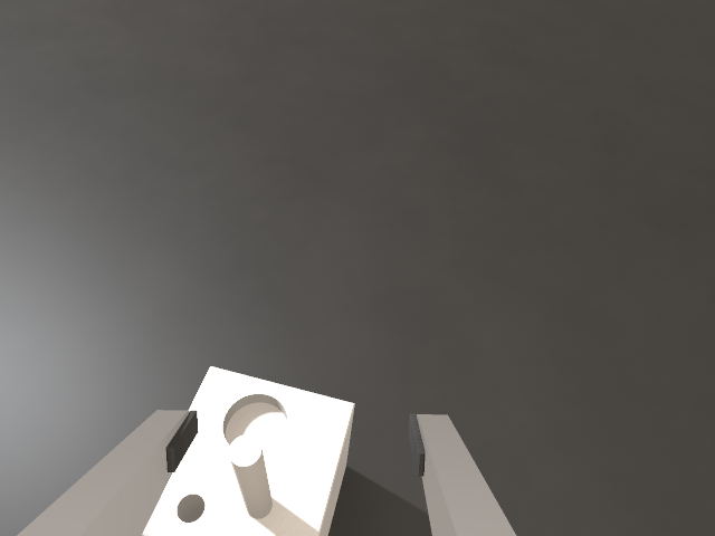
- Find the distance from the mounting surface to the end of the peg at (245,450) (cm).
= 5.1
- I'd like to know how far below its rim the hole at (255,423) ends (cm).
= 0.8
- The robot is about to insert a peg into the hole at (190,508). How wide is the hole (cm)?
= 1.0
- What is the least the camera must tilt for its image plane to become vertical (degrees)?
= 49
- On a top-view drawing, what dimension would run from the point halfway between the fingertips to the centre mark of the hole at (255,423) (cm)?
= 4.4
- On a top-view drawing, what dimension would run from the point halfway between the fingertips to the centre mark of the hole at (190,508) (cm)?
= 4.1
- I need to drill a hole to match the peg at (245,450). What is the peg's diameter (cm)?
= 0.9
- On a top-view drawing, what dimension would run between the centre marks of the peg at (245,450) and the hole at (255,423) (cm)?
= 3.1
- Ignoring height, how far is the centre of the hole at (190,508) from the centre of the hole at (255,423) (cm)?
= 3.7
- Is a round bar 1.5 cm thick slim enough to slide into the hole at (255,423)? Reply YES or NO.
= YES.
